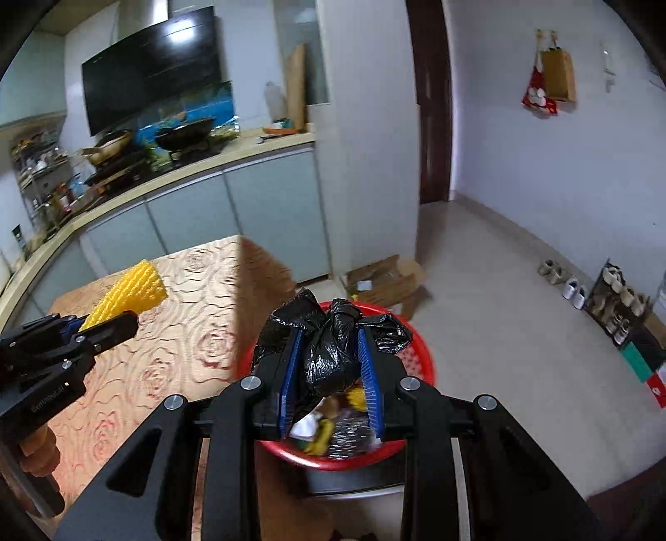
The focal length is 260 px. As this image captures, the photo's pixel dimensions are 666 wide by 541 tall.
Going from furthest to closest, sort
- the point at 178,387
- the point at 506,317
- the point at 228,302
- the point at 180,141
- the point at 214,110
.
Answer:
the point at 214,110
the point at 506,317
the point at 180,141
the point at 228,302
the point at 178,387

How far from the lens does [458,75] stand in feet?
4.59

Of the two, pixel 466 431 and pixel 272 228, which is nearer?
pixel 466 431

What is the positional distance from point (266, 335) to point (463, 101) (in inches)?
89.51

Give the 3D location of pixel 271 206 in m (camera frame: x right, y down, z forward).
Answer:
(-0.253, -0.287, 1.058)

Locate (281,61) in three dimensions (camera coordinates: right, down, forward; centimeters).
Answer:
(-28.5, -123.2, 109.1)

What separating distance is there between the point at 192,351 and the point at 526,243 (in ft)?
6.61

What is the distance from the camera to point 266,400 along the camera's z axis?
2.79 inches

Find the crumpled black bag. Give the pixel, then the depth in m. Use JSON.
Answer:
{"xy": [329, 354], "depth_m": 0.111}

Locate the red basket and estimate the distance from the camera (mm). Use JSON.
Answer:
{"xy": [421, 366], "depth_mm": 255}

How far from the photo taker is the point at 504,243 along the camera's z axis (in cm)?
150.6

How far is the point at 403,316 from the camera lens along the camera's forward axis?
42.52 inches

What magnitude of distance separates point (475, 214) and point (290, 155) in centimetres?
163.8

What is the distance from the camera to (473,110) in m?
1.48

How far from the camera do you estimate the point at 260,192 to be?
1.01 m

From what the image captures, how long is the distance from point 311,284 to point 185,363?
3.723 ft

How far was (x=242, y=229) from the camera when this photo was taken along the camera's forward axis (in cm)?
106.7

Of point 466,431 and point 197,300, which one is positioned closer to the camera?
point 466,431

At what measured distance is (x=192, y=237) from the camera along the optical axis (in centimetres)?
99.5
